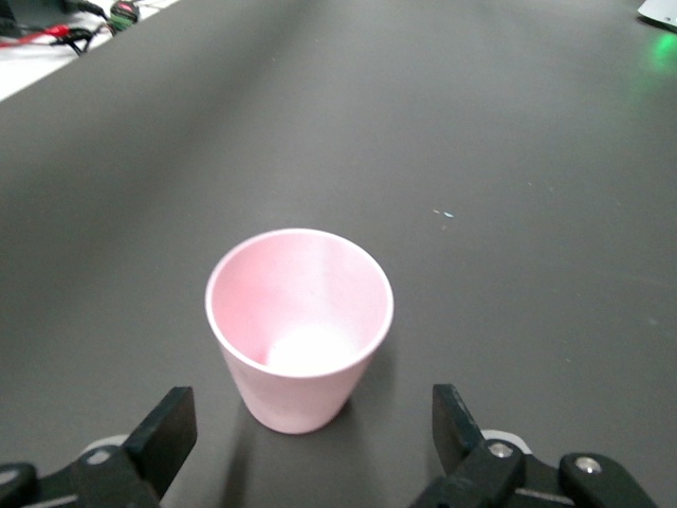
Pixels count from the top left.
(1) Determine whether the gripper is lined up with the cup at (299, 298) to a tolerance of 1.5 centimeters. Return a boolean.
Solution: False
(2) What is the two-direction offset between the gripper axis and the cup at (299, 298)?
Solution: Shift 12 millimeters left and 36 millimeters up.
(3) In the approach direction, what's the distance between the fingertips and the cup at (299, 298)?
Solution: 57 millimeters or so.
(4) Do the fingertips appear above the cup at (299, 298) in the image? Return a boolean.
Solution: False.
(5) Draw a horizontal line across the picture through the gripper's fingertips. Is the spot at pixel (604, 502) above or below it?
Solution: The spot at pixel (604, 502) appears below the gripper's fingertips in the picture.
